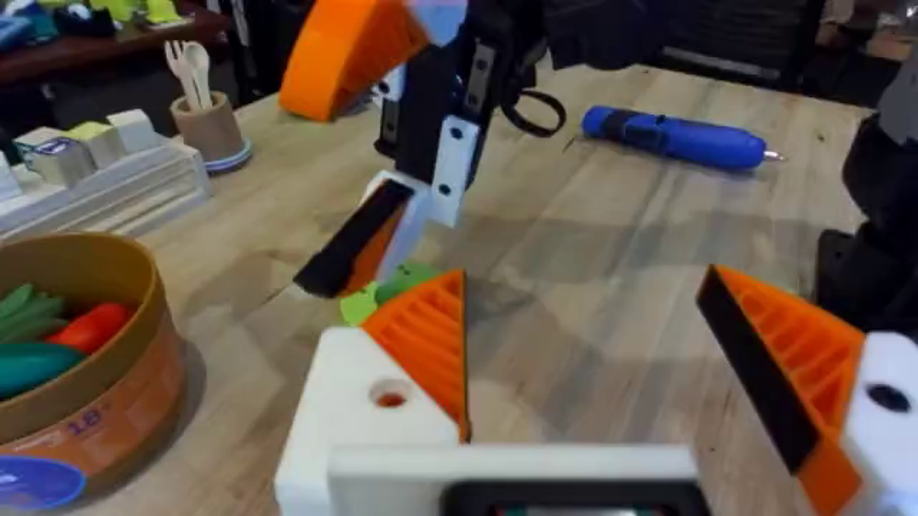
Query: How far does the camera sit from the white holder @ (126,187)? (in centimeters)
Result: 48.0 cm.
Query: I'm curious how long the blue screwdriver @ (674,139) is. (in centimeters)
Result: 22.7 cm.
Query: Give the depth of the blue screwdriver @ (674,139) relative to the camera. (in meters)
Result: 0.598 m.
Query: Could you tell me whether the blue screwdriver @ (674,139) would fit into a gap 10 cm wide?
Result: Yes.
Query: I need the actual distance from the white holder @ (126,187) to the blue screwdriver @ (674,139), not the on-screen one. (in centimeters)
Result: 57.0 cm.
